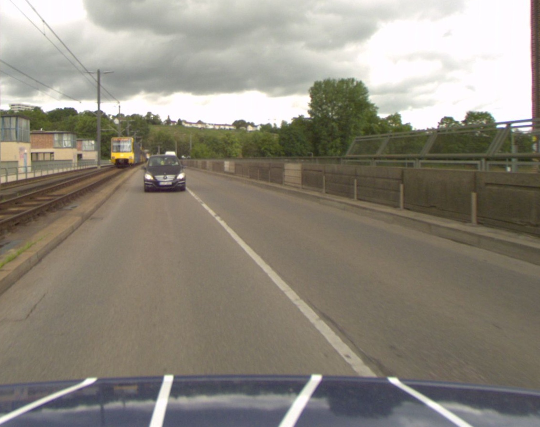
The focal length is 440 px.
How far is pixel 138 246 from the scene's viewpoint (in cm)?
789

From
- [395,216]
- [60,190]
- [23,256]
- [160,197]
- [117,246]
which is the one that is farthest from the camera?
[60,190]

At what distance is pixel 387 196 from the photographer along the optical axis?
35.7 ft

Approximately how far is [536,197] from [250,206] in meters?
8.01

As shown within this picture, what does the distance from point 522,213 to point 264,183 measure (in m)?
14.0

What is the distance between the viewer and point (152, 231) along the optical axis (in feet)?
30.8

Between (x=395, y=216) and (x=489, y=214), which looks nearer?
(x=489, y=214)

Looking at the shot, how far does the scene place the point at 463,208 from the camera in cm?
845

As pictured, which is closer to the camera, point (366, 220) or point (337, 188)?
point (366, 220)

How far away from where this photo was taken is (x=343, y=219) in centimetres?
1115

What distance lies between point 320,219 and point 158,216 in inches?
164

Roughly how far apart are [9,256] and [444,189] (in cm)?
773

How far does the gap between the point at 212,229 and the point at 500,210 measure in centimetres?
509

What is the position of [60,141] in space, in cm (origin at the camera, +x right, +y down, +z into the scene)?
(-3200, -1067, 6056)

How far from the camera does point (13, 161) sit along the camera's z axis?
33.3m

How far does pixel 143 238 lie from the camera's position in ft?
28.3

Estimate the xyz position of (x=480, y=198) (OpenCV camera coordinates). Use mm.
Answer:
(3228, -311, 8117)

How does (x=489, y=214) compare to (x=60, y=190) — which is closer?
(x=489, y=214)

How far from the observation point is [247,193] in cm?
1816

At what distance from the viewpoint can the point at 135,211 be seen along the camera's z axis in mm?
12426

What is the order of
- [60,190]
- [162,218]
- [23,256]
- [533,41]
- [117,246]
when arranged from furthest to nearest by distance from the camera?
1. [533,41]
2. [60,190]
3. [162,218]
4. [117,246]
5. [23,256]

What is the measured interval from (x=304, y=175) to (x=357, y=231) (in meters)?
6.74

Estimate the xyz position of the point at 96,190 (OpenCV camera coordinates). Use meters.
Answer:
(-7.67, -0.93, 18.05)
